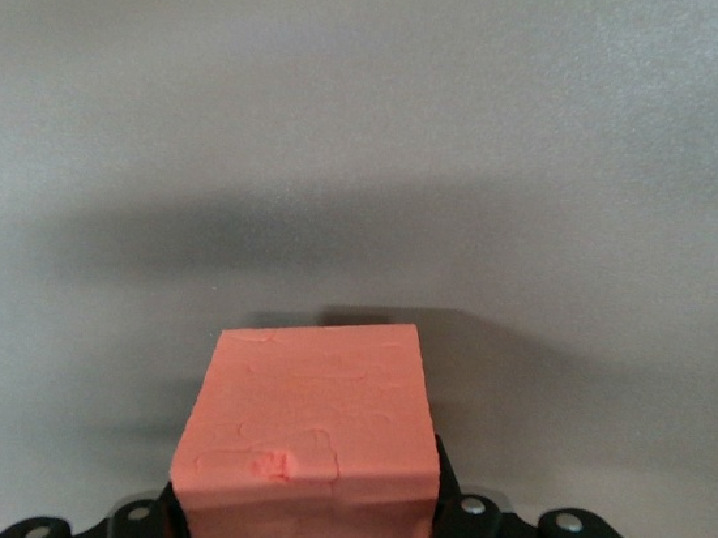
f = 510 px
Distance of the spot at pixel (486, 4) from the lens? Roughly is fine. -> 16 centimeters
At which pixel can you see the block, and how far away, in cm? Not visible? Then just say "missing". -> (311, 435), 12 centimeters
